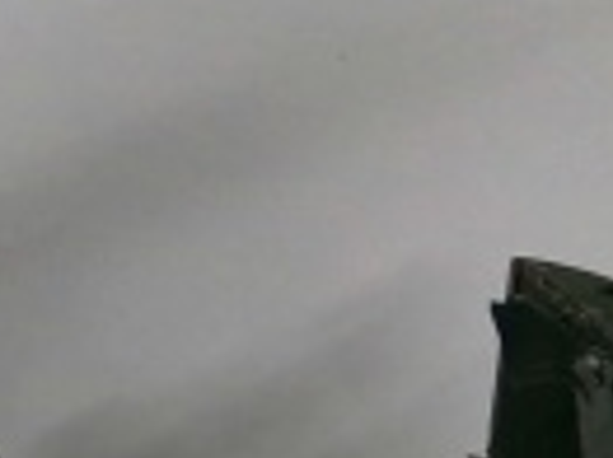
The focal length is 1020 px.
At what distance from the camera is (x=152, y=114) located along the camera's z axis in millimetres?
148

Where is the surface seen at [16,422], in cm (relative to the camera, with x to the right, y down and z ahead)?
(-3.6, 2.4, 12.1)

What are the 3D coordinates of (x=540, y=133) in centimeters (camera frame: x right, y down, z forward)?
(3.6, -1.5, 16.7)

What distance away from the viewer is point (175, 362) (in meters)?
0.131

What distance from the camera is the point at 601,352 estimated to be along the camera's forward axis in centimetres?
8.5

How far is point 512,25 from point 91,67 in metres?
0.071

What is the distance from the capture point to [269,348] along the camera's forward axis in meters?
0.136

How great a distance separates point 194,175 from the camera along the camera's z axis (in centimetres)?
14.5

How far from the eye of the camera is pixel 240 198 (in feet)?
0.478

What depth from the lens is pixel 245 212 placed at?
0.476 ft

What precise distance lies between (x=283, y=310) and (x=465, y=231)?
0.105 ft

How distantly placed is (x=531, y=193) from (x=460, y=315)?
0.082ft

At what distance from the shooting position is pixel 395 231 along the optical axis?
151 millimetres

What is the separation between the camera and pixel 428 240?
15.2 cm

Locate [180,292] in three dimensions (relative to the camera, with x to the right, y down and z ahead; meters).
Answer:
(-0.017, 0.009, 0.136)

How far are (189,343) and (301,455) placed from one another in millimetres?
21
